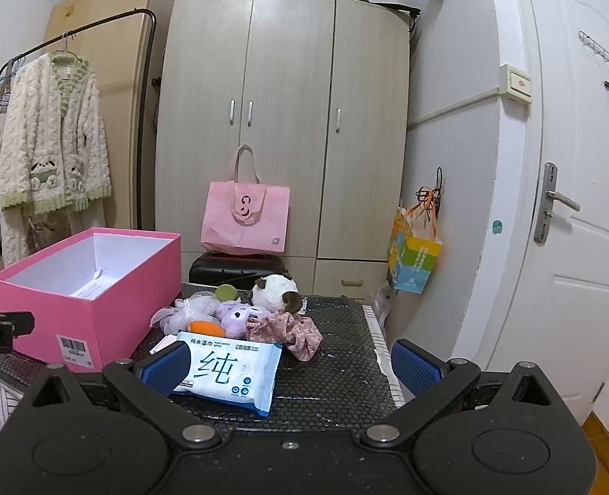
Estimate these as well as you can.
Q1. How far is the pink box at column 98, row 314 from the wipes pack at column 232, row 370? Tell me briefly.
A1. 6.3 inches

Q2. What's the depth of the spot at column 67, row 91 in this frame? Tell me briefly.
A2. Approximately 33.6 inches.

Q3. the mat at column 345, row 385 further from lens than the pink box at column 98, row 314
Return a boolean.
A3. true

